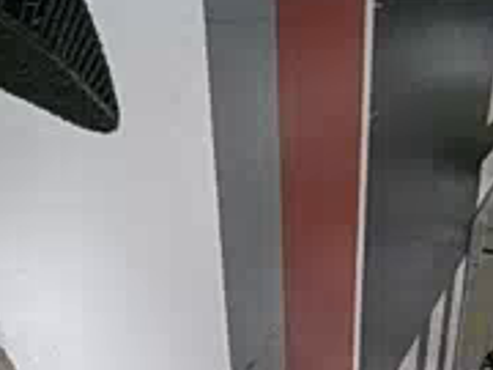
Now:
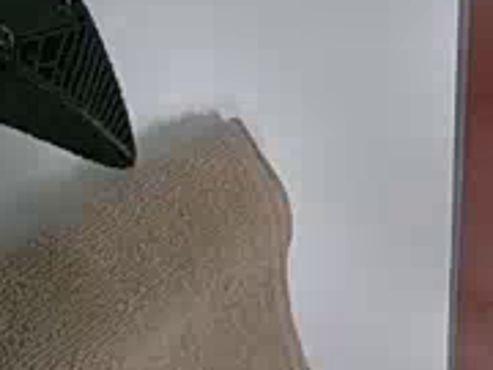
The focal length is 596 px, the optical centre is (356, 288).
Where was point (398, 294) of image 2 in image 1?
out of view
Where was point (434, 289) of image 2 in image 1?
out of view
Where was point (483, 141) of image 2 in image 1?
[302, 277]
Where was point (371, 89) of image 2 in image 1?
out of view
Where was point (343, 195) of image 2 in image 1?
out of view
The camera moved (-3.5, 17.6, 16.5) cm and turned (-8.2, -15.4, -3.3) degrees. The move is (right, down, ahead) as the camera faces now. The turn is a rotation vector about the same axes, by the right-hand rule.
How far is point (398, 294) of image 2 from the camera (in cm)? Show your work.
Match in image 1: out of view, so can't triangulate
Depth ≈ 45.9 cm
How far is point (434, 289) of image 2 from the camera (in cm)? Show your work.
Match in image 1: out of view, so can't triangulate
Depth ≈ 50.7 cm
